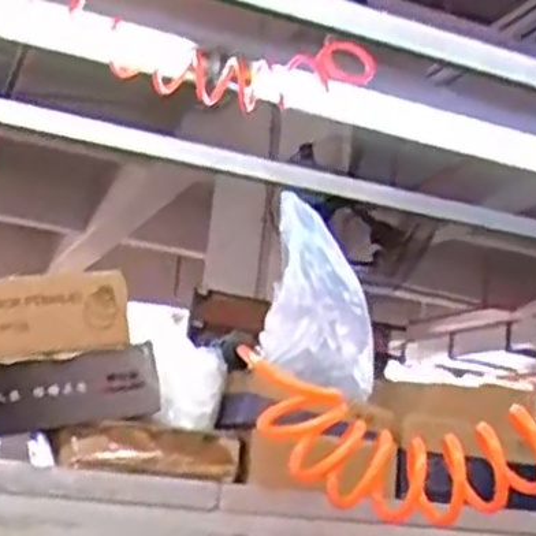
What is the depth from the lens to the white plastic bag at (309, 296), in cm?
85.4
